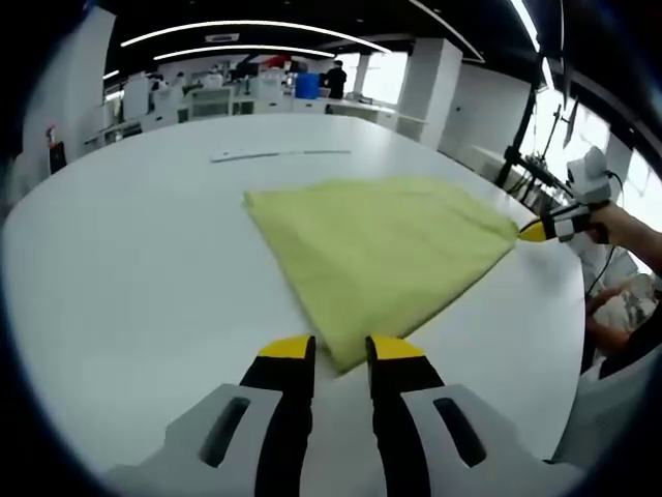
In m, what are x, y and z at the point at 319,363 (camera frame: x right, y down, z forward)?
(-0.013, 0.073, 0.118)

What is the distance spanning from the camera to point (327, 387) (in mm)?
107

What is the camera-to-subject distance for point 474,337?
14.5 centimetres

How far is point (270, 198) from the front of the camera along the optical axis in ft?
0.789

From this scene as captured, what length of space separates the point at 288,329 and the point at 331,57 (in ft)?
24.340

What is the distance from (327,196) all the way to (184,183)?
213 millimetres

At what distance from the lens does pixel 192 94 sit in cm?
132.3

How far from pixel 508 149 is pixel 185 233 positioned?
3.189ft

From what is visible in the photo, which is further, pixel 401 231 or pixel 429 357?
pixel 401 231

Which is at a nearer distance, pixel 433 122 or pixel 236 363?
pixel 236 363

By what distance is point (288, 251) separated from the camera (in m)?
0.183

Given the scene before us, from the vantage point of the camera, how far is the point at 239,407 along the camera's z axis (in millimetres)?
50

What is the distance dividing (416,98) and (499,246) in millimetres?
4667

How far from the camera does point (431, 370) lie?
0.076 metres

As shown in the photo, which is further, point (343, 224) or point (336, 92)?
point (336, 92)

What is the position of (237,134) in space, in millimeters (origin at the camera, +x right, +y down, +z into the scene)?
(-271, -284, 478)

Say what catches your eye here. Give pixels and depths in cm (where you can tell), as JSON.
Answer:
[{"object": "yellow-green garment", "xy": [383, 254], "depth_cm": 20.3}, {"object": "white desk", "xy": [134, 269]}]

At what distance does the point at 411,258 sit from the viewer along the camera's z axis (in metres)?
0.207
